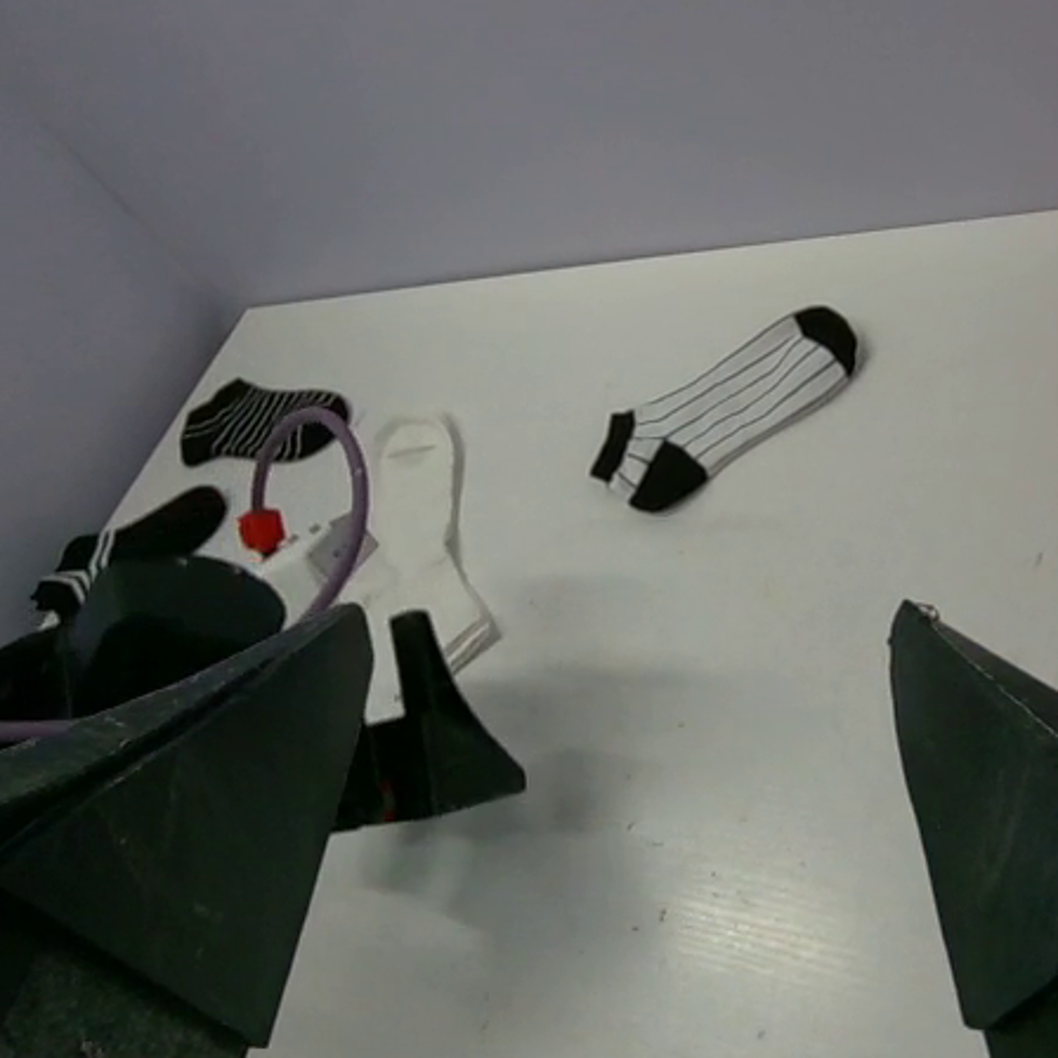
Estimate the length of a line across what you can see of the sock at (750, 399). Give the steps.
Physical span: about 19.7 cm
Endpoints: (607, 482), (855, 340)
Span in the image = sqrt((855 - 607)^2 + (482 - 340)^2) = 286 px
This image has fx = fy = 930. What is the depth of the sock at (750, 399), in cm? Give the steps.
Distance = focal length * physical span / span in the image = 930 * 19.7 / 286 = 64.1 cm
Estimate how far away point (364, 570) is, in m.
0.698
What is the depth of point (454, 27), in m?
0.655
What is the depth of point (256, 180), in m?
0.840
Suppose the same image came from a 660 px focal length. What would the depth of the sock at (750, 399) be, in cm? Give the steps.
Distance = focal length * physical span / span in the image = 660 * 19.7 / 286 = 45.5 cm
